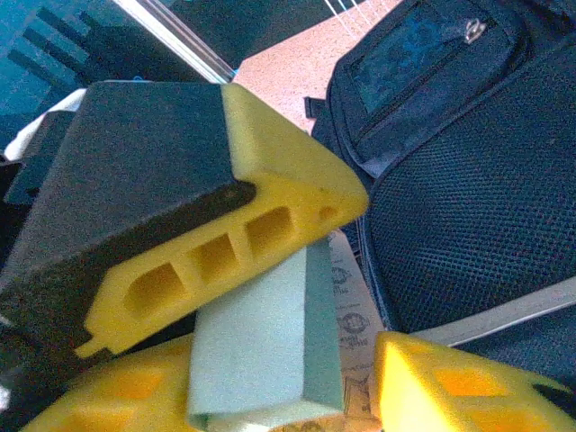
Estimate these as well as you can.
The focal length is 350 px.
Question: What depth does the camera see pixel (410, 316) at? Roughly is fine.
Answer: Its depth is about 14 cm.

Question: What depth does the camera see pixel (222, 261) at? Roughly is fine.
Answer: Its depth is about 7 cm.

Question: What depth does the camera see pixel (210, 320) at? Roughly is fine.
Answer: Its depth is about 7 cm.

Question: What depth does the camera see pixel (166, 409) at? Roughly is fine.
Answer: Its depth is about 6 cm.

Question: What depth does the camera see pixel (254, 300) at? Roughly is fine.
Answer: Its depth is about 7 cm.

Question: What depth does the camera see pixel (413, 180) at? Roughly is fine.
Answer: Its depth is about 18 cm.

